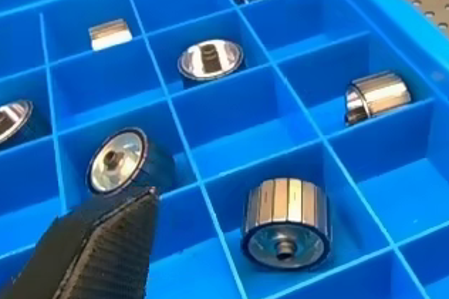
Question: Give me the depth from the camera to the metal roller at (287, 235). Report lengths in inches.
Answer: Roughly 7.7 inches

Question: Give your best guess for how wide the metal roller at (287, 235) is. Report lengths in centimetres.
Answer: Roughly 3.0 centimetres

